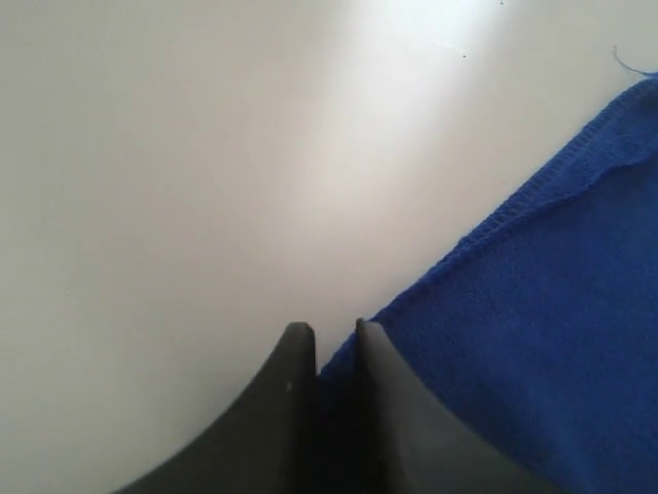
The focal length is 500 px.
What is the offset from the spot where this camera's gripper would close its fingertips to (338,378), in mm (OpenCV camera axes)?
(1, 8, 13)

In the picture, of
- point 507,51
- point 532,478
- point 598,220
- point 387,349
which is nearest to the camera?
point 532,478

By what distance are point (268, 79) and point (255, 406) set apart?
0.155 meters

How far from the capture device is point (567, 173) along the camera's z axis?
20.3 cm

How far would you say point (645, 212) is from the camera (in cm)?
19.9

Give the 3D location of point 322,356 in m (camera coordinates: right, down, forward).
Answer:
(-0.001, 0.037, 0.142)

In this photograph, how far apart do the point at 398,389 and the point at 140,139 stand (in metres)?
0.130

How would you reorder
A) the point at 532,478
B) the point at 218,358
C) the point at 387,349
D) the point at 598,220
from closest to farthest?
the point at 532,478, the point at 387,349, the point at 218,358, the point at 598,220

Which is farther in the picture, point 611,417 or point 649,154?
point 649,154

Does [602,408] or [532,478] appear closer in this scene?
[532,478]

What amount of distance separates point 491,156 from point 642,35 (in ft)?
0.573

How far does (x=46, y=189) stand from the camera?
0.155 metres

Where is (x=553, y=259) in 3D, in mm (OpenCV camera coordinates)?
(79, 12, 177)

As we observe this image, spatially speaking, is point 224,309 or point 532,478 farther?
point 224,309

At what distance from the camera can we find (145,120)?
0.591 ft

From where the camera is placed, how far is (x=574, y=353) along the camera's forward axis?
156 mm

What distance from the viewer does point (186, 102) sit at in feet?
0.624

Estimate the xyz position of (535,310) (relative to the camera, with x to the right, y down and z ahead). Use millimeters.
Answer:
(66, 27, 162)

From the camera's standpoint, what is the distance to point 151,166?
169 mm

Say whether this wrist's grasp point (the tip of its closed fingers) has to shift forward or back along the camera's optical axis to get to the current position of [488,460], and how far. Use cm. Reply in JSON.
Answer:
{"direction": "back", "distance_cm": 5.4}

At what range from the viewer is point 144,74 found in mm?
194

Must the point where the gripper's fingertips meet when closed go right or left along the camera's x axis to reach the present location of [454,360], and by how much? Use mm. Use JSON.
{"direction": "right", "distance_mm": 35}

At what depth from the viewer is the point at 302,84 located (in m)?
0.211

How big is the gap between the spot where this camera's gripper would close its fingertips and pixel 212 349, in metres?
0.037

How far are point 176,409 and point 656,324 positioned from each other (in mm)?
151

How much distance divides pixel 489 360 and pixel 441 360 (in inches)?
0.59

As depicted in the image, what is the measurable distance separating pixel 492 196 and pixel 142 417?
14.3cm
